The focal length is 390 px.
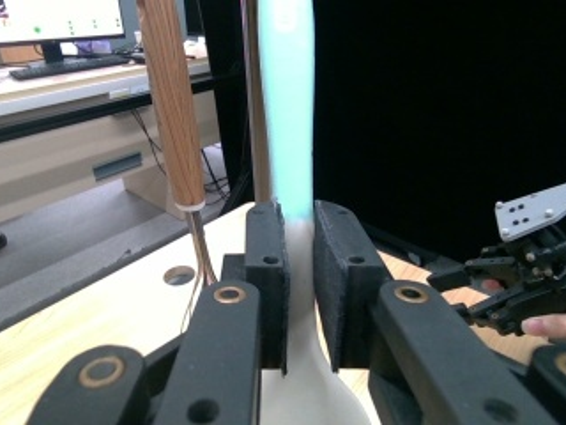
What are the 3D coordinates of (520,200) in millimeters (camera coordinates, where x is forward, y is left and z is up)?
(346, -206, 10)

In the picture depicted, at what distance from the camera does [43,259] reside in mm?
1580

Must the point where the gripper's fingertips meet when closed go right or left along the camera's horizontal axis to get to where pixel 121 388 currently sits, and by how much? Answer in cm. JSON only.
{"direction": "left", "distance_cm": 2.4}

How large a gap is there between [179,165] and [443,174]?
0.976 metres

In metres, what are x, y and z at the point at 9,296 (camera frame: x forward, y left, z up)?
(1.381, 1.039, -0.320)

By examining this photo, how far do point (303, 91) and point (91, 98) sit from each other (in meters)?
1.450

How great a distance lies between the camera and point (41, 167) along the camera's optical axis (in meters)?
1.304

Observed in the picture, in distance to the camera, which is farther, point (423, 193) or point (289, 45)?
point (423, 193)

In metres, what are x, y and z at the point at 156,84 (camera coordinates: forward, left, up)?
(0.168, 0.057, 0.057)

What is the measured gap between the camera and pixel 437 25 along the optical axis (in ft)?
2.917

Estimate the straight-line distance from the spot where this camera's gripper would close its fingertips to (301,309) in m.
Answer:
0.023

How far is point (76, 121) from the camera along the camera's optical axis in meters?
1.044

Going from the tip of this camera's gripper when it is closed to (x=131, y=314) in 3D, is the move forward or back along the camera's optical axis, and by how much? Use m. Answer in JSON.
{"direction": "forward", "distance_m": 0.394}

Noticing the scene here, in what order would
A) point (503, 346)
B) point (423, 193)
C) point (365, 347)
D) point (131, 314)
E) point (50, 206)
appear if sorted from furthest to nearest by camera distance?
point (50, 206) → point (423, 193) → point (131, 314) → point (503, 346) → point (365, 347)

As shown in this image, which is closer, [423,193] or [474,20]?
[474,20]

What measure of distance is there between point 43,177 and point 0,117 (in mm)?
264

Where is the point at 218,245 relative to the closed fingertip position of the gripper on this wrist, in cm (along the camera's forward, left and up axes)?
(53.3, 11.2, -4.8)

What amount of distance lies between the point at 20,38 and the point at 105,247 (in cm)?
89.2

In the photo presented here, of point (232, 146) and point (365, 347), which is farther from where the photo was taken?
point (232, 146)

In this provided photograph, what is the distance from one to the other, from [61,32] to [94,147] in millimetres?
524

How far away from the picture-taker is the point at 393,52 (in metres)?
0.994

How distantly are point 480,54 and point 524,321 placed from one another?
28.12 inches

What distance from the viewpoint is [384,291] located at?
0.073 m

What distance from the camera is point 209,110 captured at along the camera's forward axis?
5.533 feet

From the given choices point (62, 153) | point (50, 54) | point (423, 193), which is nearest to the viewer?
point (423, 193)

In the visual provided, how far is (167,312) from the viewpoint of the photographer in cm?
51.0

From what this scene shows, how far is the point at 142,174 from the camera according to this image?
1921 millimetres
